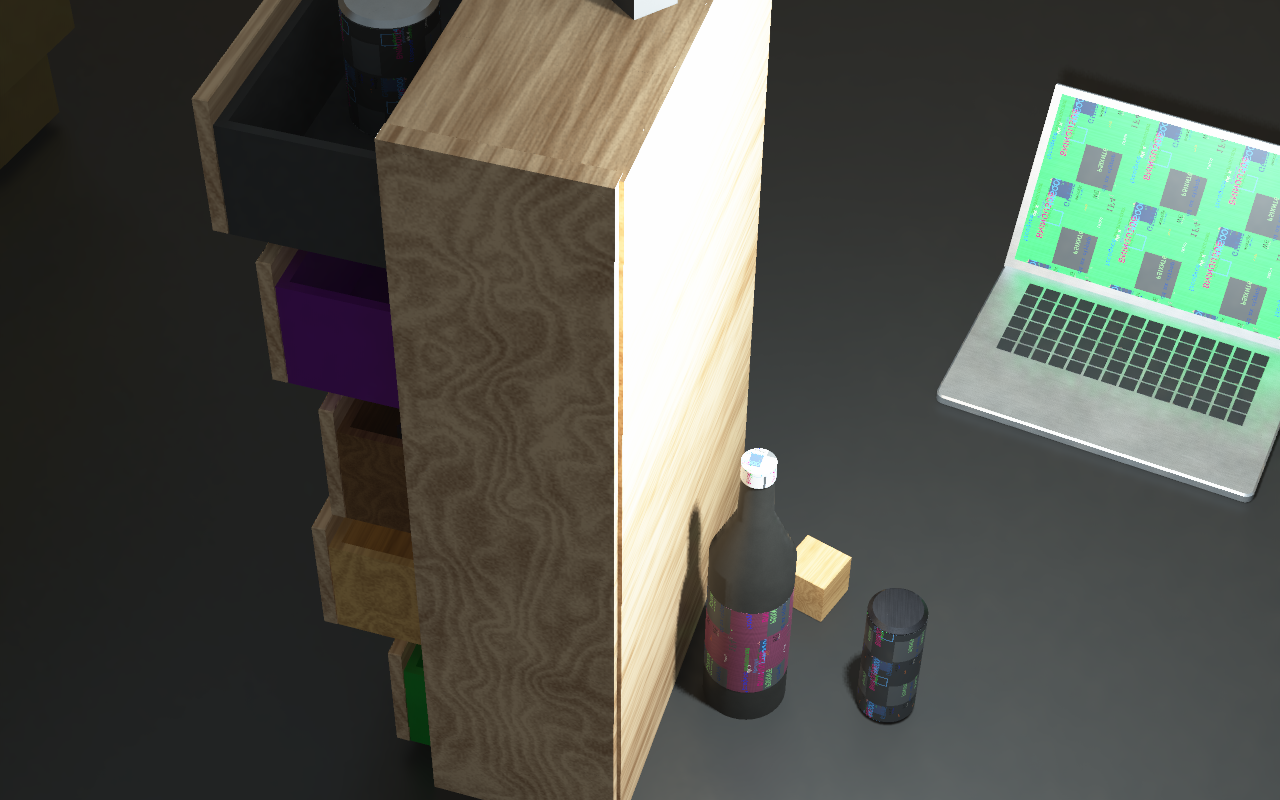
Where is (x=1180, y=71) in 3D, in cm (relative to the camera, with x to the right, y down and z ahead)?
(65.2, -39.6, 276.6)

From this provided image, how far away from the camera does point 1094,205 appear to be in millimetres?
2450

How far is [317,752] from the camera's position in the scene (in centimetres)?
204.7

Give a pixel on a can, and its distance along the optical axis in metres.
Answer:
[384, 53], 1.663 metres

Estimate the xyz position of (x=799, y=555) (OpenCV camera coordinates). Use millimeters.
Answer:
(150, 146, 2151)

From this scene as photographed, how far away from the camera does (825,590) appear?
212.7cm

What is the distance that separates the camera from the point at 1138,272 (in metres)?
2.446

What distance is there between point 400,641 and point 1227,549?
82.3cm

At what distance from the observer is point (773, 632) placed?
199.6 centimetres

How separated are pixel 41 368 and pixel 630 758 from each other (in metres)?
0.820

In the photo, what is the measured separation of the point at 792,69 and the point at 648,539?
107.9 cm

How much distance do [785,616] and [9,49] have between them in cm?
108.5

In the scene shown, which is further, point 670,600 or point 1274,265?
point 1274,265

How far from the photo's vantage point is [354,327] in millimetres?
1682

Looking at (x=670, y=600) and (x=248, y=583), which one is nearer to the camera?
(x=670, y=600)

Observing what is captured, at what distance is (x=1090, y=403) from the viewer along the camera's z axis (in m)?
2.349

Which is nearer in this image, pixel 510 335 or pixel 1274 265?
pixel 510 335

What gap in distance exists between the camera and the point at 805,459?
2306 millimetres
